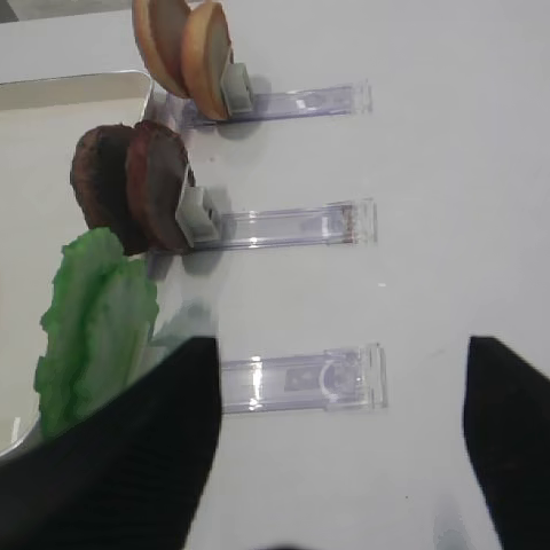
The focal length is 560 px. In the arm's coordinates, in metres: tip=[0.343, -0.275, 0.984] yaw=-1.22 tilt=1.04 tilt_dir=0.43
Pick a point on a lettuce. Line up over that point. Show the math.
Lettuce: at (94, 332)
Spot straight below the gripper: below the image
Error right in the image: about -0.131 m
Error up in the image: about 0.079 m
Image right, in the arm's axes = (cos(yaw), sin(yaw)) = (cos(-1.22), sin(-1.22)) = (0.344, -0.939)
Image up, in the arm's axes = (-sin(yaw), cos(yaw)) = (0.939, 0.344)
Move = error right * image right + error up * image up = -0.131 * (0.344, -0.939) + 0.079 * (0.939, 0.344) = (0.029, 0.150) m
Goal = tip + move = (0.343, -0.275) + (0.029, 0.150) = (0.372, -0.125) m
Length of the move = sqrt(0.029^2 + 0.150^2) = 0.153 m
Lined up before the move (within 0.02 m)? 0.153 >= 0.02, so no
